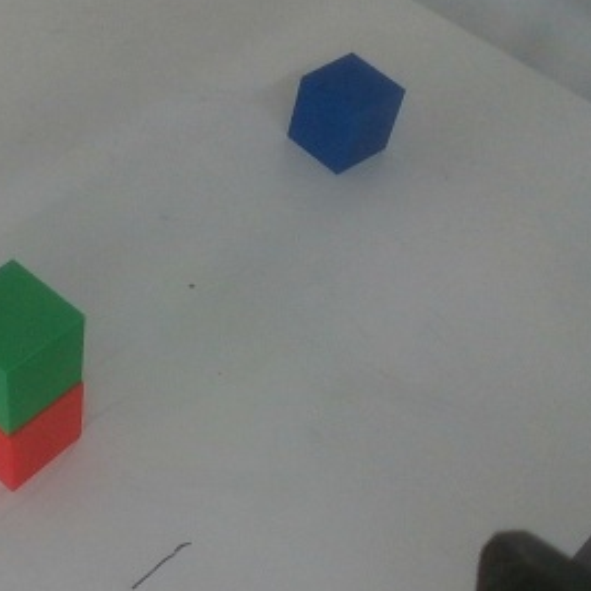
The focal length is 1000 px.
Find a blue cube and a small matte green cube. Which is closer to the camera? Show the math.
Blue cube: pixel (351, 95), depth ≈ 65.8 cm
Small matte green cube: pixel (7, 325), depth ≈ 45.8 cm
Depths: 45.8 < 65.8
Answer: small matte green cube
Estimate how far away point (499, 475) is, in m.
0.544
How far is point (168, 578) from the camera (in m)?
0.500
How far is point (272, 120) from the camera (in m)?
0.721
